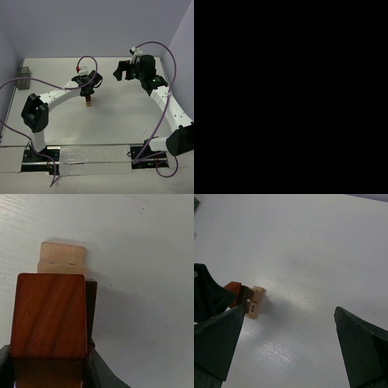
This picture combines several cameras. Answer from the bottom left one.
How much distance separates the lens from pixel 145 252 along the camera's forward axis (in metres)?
0.259

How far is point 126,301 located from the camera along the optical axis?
26.1cm

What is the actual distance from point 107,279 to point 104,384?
0.529 ft

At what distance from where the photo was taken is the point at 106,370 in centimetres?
11.5

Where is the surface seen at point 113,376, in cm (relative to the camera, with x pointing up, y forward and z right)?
(-2.7, 10.8, 0.5)

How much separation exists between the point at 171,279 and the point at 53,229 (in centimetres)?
9.5

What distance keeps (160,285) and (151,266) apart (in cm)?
1.6

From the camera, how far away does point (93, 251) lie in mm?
253

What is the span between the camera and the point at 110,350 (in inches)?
10.40

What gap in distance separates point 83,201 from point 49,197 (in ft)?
0.078

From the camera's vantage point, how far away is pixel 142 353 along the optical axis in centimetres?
26.8

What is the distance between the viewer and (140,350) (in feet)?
0.877

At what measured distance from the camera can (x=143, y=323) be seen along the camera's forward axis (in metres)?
0.265

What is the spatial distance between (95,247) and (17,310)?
0.124m

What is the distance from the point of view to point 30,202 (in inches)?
9.56

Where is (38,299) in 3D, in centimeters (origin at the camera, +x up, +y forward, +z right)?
(-0.4, 14.4, -2.5)

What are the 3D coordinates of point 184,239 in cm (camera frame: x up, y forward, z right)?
(3.7, 26.2, 6.3)
